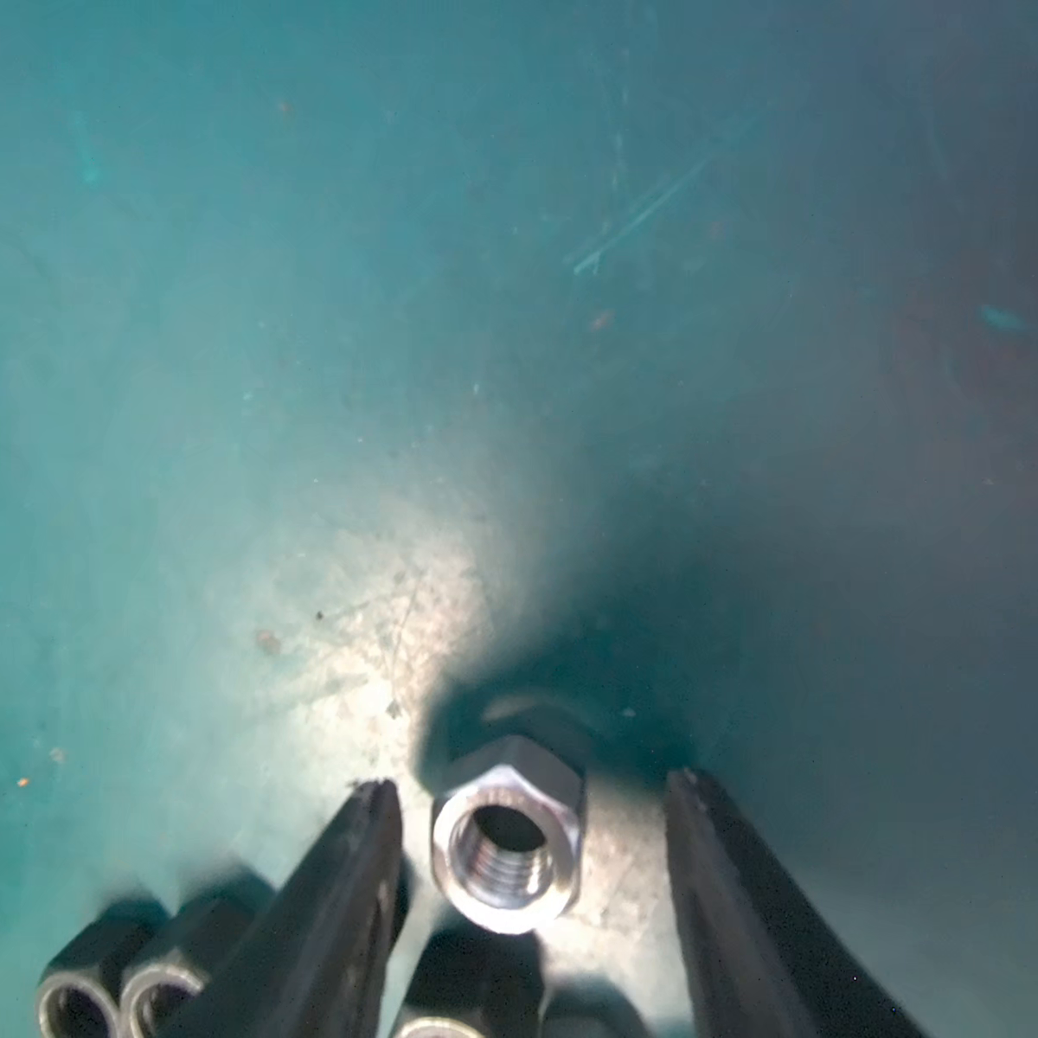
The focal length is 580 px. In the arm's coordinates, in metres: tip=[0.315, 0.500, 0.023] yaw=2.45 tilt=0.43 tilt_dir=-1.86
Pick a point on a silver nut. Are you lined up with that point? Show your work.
Silver nut: pixel (508, 848)
Going straight down, the gripper lands at: (544, 843)
Gap right in the image ≈ -0.006 m
Gap up in the image ≈ -0.002 m
Image right, in the arm's axes = (cos(yaw), sin(yaw)) = (cos(2.45), sin(2.45)) = (-0.770, 0.638)
Image up, in the arm's axes = (-sin(yaw), cos(yaw)) = (-0.638, -0.770)
Move = gap right × image right + gap up × image up = -0.006 × (-0.770, 0.638) + (-0.002) × (-0.638, -0.770) = (0.006, -0.002) m
New position = tip + move = (0.315, 0.500) + (0.006, -0.002) = (0.321, 0.498) m
Distance to move = √(0.006² + (-0.002)²) = 0.006 m
Lined up (within 0.02 m)? 0.006 < 0.02, so yes
